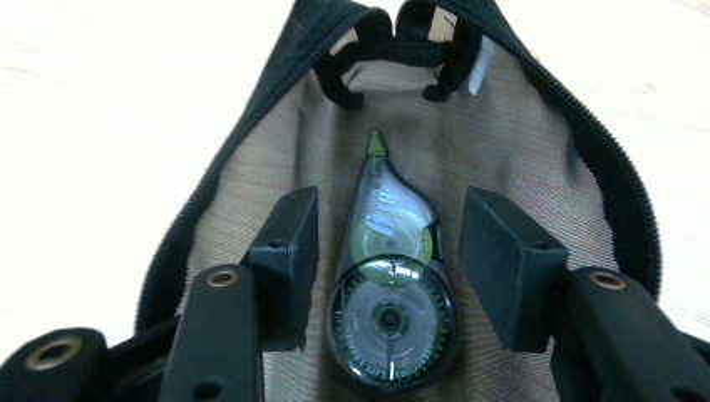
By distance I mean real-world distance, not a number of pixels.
Length of the straight line joining the point at (504, 220) and the point at (84, 190)? A rough figure will do. It comes to 197 millimeters.
Out of the point at (540, 138) and the point at (392, 339), which is closer in? That would be the point at (392, 339).
camera-to-point at (84, 190) minus camera-to-point at (312, 57)? A rough figure will do. Approximately 96 millimeters.
